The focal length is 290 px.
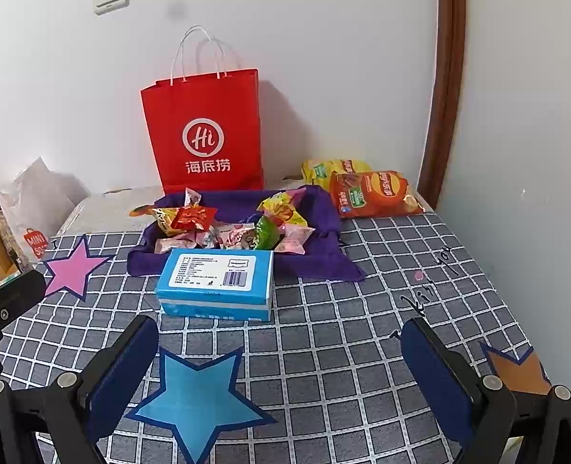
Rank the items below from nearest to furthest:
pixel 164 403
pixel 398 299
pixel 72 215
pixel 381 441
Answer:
1. pixel 381 441
2. pixel 164 403
3. pixel 398 299
4. pixel 72 215

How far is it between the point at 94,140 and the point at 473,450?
2.762 feet

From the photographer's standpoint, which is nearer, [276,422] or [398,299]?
[276,422]

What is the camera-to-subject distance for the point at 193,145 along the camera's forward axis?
55.4cm

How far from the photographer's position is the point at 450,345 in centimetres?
33.6

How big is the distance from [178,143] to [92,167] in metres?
0.330

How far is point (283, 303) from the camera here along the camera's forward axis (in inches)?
16.41

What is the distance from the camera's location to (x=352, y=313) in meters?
0.396

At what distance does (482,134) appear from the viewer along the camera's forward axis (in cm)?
54.3

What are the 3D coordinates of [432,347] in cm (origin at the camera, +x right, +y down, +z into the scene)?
(5.0, 3.9, 8.5)

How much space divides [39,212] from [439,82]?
1.085m

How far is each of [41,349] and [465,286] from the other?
2.309 ft

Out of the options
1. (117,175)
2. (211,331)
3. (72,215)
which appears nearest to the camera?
(211,331)

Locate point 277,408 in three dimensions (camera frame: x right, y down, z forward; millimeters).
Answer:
(-8, 199, 286)

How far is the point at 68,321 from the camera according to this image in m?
0.362

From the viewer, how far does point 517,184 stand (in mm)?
459

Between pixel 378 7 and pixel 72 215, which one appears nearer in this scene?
pixel 378 7

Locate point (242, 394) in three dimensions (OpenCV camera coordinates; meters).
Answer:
(-0.050, 0.189, 0.300)

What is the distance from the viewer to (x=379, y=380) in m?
0.307

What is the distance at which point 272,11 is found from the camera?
19.73 inches

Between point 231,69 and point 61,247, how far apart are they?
0.549 m

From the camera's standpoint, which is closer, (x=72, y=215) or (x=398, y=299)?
(x=398, y=299)

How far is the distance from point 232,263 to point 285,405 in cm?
20.2
